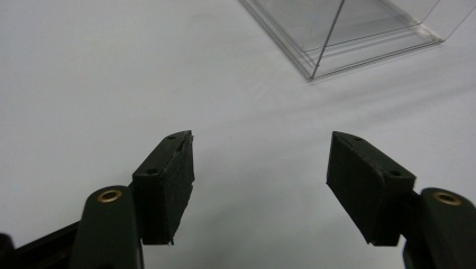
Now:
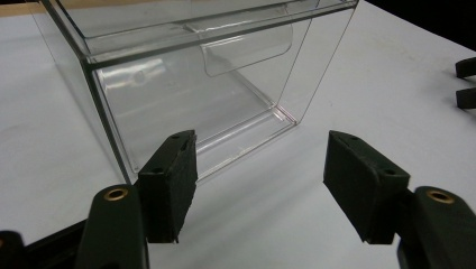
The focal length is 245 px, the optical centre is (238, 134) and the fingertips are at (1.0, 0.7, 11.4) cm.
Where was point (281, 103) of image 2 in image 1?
[426, 22]
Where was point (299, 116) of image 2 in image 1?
[445, 34]
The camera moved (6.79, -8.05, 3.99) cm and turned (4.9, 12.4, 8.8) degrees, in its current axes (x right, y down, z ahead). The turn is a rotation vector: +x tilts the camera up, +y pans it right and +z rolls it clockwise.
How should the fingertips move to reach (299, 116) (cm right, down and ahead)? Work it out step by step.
In image 1: (445, 34)
Lens distortion: small
Without the rotation = (445, 34) rotated by (-4.9, -12.4, -8.8) degrees = (350, 47)
Parallax in y = 47 − 116 = -69 px
Pixels from centre = 47 − 134 = -87 px
Depth = (focal length × move down − pixels from centre × move ahead) / parallax = (245 × (-8.05) − (-87) × 3.99) / (-69) = (-1972.25 − (-347.13)) / (-69) = -1625.12 / (-69) = 23.6 cm
Right of the camera = (x − centre x) × depth / focal length = (299 − 238) × 23.6 / 245 = 5.9 cm
Down from the camera = (y − centre y) × depth / focal length = (116 − 134) × 23.6 / 245 = -1.7 cm
From the fingertips = (right, down, depth) − fingertips = (5.9, -1.7, 23.6) − (1.0, 0.7, 11.4) = (4.9, -2.4, 12.2) cm
Between the fingers? no
